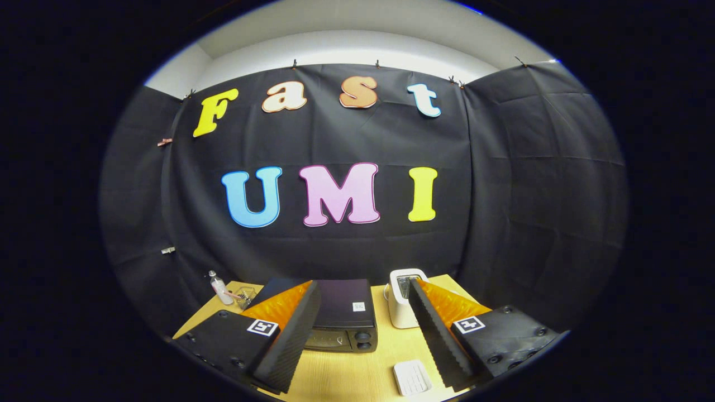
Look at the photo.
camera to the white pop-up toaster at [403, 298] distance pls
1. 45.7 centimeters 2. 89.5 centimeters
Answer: 1.
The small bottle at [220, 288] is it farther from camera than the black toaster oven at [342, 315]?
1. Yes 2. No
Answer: 1.
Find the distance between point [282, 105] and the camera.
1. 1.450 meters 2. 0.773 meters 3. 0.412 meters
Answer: 2.
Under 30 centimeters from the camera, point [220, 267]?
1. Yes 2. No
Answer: 2.
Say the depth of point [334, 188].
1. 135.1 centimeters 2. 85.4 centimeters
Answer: 2.
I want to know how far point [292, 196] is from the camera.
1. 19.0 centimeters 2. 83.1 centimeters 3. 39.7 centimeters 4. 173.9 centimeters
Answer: 2.
